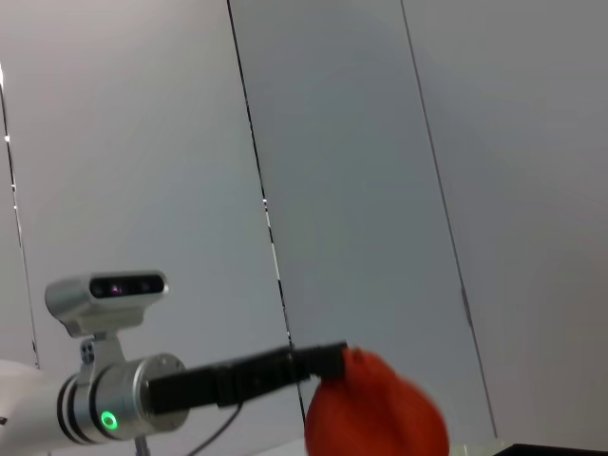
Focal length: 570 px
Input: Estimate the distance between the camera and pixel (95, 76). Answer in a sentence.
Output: The camera depth at pixel (95, 76) is 95.5 cm.
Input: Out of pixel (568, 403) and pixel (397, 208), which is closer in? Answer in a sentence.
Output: When pixel (568, 403) and pixel (397, 208) are compared by distance to the camera, the closer is pixel (568, 403).
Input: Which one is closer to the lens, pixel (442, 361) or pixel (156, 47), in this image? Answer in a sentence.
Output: Looking at pixel (442, 361) and pixel (156, 47), the camera sits closer to pixel (442, 361).
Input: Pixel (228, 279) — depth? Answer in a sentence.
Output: The distance between the lens and pixel (228, 279) is 100.2 cm.
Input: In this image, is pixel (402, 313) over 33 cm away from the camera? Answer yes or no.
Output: yes
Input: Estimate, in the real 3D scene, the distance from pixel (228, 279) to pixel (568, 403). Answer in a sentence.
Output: The straight-line distance between pixel (228, 279) and pixel (568, 403) is 57.5 cm.
